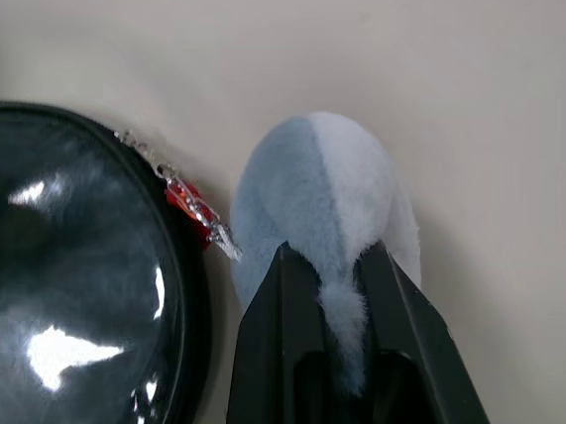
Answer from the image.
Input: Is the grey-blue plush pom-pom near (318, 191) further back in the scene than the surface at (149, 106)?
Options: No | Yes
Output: No
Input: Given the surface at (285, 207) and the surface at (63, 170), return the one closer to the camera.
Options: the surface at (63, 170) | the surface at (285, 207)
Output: the surface at (285, 207)
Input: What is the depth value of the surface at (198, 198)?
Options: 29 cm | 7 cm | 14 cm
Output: 14 cm
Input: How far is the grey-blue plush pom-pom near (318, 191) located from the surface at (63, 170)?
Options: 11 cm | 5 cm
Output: 11 cm
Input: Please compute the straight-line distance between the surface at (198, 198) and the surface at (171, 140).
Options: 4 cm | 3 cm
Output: 3 cm
